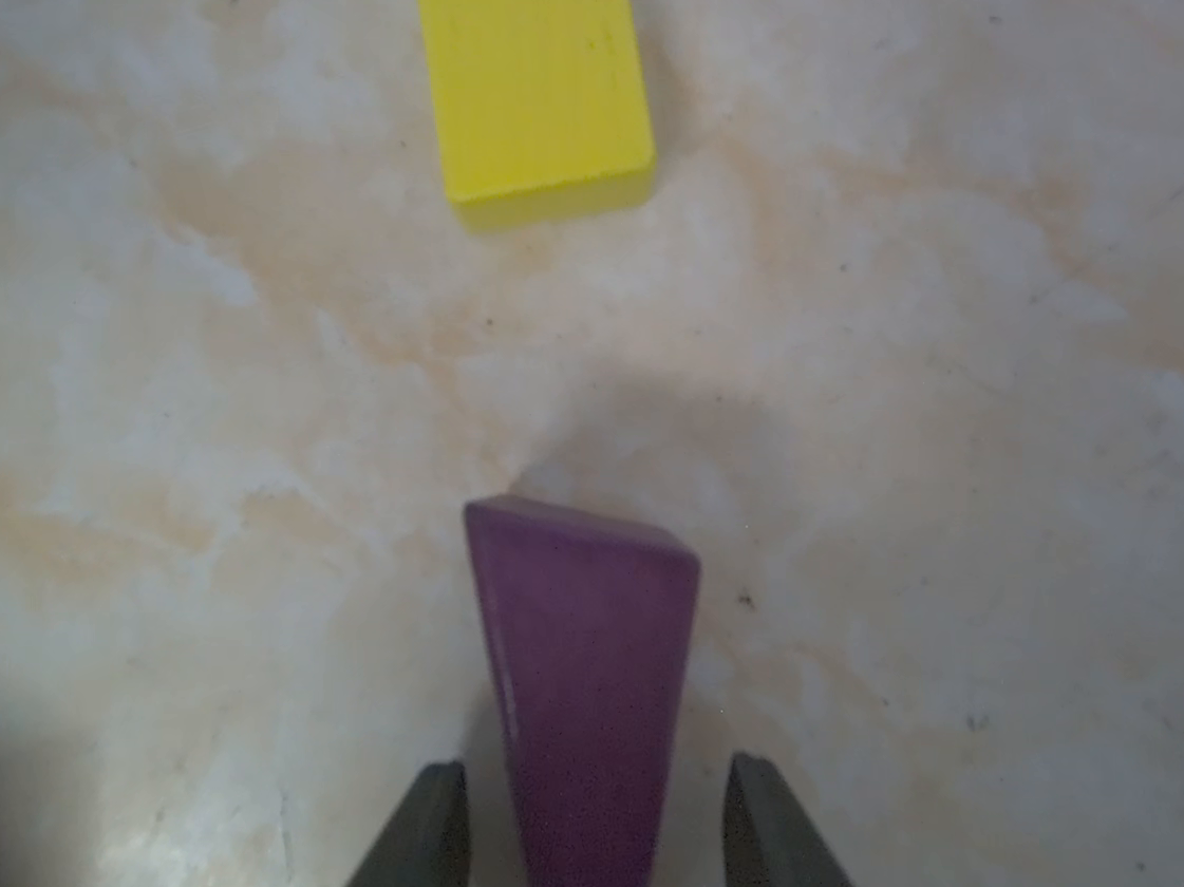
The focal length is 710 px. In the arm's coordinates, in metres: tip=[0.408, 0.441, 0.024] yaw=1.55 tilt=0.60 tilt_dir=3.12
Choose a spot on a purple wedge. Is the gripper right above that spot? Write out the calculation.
Purple wedge: pixel (586, 663)
Spot straight below the gripper: (608, 779)
Offset right in the picture ≈ -0.002 m
Offset up in the picture ≈ 0.020 m
Picture right, in the arm's axes = (cos(yaw), sin(yaw)) = (cos(1.55), sin(1.55)) = (0.021, 1.000)
Picture up, in the arm's axes = (-sin(yaw), cos(yaw)) = (-1.000, 0.021)
Move = offset right · picture right + offset up · picture up = -0.002 · (0.021, 1.000) + 0.020 · (-1.000, 0.021) = (-0.020, -0.002) m
New position = tip + move = (0.408, 0.441) + (-0.020, -0.002) = (0.388, 0.439) m
Length of the move = √((-0.020)² + (-0.002)²) = 0.02010 m
Lined up (within 0.02 m)? 0.02010 ≥ 0.02, so no
